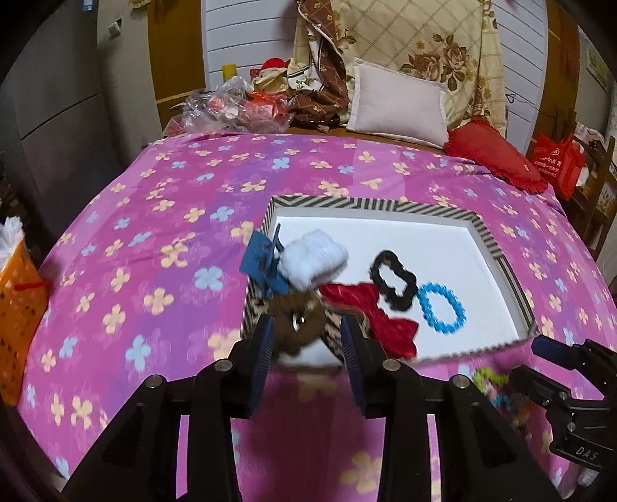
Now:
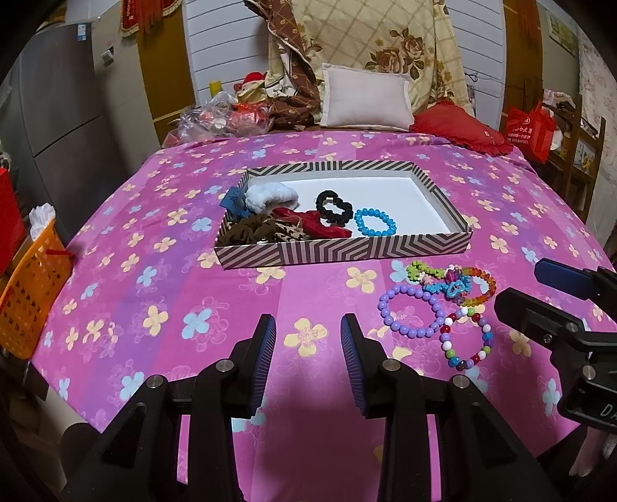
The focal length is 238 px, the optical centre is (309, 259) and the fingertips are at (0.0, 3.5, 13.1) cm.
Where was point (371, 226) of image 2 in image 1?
[440, 315]
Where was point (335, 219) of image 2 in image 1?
[396, 300]
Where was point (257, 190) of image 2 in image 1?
[299, 256]
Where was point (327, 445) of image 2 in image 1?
out of view
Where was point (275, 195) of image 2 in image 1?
[325, 264]
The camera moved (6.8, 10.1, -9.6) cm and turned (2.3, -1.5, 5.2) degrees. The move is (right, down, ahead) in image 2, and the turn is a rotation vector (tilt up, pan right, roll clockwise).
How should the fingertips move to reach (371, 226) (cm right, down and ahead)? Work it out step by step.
Same point in image 1: (440, 315)
Lens distortion: noticeable, but triangulation still works here
Corrected for the turn = (440, 315) rotated by (-2.3, 1.5, -5.2) degrees = (455, 313)
Disparity in y = 313 - 226 = 87 px
Pixels from centre = 313 - 259 = 54 px
Depth = (focal length · move down - pixels from centre · move ahead) / disparity = (238 · 10.1 - 54 · (-9.6)) / 87 = (2403.8 - (-518.4)) / 87 = 2922.2 / 87 = 33.6 cm
Right of the camera ≈ 9.2 cm
Down from the camera ≈ -4.8 cm
Offset = (right, down, depth) - fingertips = (9.2, -4.8, 33.6) - (0.0, 3.5, 13.1) = (9.2, -8.3, 20.5) cm
Between the fingers? no
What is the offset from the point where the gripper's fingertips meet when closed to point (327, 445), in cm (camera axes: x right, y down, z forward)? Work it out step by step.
Same point in image 1: out of view, so can't triangulate
Depth ≈ 14.6 cm
Right of the camera ≈ 1.5 cm
Down from the camera ≈ 14.8 cm
Offset = (right, down, depth) - fingertips = (1.5, 14.8, 14.6) - (0.0, 3.5, 13.1) = (1.5, 11.3, 1.5) cm
Between the fingers? no
